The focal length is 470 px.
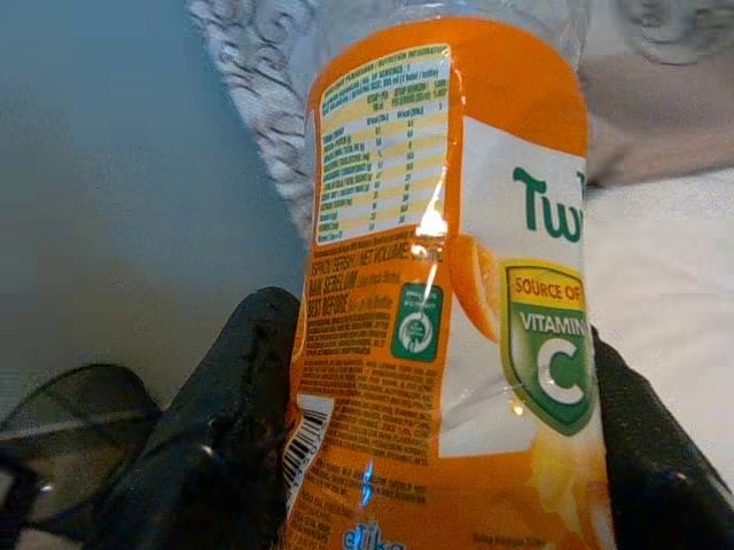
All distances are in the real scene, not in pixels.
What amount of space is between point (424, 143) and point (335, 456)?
44mm

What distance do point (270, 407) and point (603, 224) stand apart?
354 millimetres

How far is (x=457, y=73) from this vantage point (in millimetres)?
65

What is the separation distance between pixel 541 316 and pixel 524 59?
3.8cm

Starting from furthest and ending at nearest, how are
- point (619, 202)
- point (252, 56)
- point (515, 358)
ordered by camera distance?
point (619, 202), point (252, 56), point (515, 358)

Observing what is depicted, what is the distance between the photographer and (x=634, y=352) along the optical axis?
0.285 meters

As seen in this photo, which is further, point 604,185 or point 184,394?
point 604,185

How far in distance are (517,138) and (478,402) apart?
3.7cm

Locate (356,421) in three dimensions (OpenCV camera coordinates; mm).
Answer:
(-1, 20, 61)

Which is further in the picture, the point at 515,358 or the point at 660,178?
the point at 660,178

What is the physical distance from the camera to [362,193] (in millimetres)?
68

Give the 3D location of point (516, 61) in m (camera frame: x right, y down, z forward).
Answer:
(0.022, -0.031, 0.068)

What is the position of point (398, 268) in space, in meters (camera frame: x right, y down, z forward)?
(0.004, 0.000, 0.063)

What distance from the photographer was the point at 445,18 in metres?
0.068

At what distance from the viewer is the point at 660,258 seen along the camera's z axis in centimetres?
32.7

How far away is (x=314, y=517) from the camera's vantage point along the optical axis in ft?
0.200

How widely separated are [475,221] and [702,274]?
329 millimetres

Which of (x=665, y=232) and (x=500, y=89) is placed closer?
(x=500, y=89)

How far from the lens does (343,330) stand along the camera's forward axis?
0.213ft

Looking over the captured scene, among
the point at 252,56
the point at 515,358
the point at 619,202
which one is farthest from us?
the point at 619,202

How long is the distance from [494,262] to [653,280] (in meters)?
0.311

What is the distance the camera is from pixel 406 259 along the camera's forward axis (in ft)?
0.205

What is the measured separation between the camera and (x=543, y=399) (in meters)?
0.060
